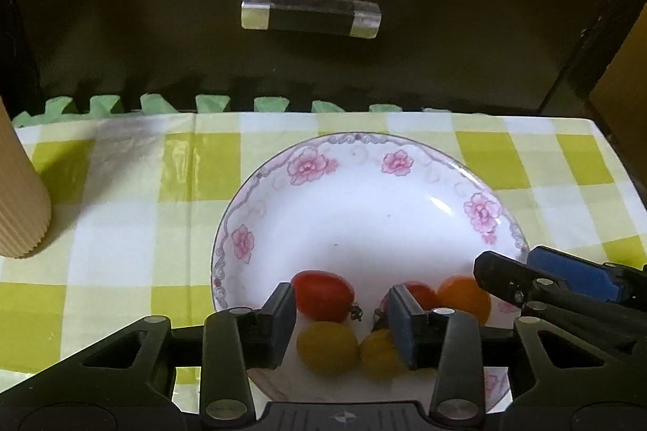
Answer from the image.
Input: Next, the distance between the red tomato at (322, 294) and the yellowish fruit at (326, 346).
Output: about 1.0 inches
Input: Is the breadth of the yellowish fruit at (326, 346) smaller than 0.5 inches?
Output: no
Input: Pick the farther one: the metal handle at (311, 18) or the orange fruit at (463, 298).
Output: the metal handle
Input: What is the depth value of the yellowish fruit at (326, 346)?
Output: about 6.9 inches
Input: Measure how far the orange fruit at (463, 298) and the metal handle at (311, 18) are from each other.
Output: about 7.4 inches
